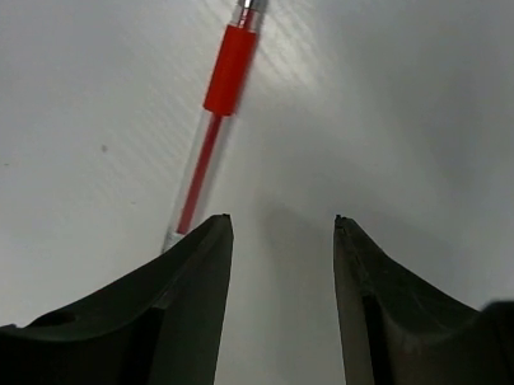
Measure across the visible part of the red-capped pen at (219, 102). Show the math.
True size: about 1.1 cm
Endpoints: (205, 98), (236, 107)
Size in the image = sqrt((236 - 205)^2 + (107 - 98)^2) = 32 px
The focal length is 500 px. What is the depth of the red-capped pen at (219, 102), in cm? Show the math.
Depth = focal length * true size / size in the image = 500 * 1.1 / 32 = 17.2 cm
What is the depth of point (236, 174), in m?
0.181
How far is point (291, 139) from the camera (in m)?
0.177
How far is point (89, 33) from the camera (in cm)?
17.3
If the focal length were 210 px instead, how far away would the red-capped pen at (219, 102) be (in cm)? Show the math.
Depth = focal length * true size / size in the image = 210 * 1.1 / 32 = 7.2 cm
